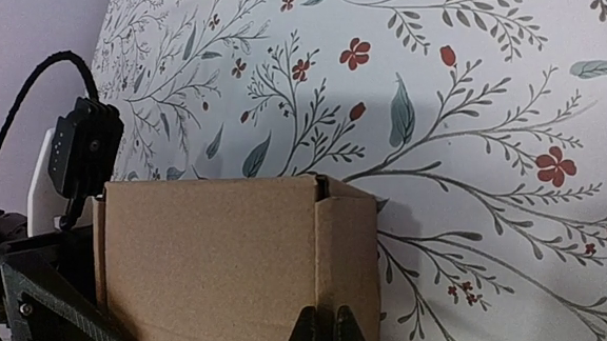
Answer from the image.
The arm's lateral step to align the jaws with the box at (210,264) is 4 centimetres to the left.
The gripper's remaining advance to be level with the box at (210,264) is 2 centimetres.
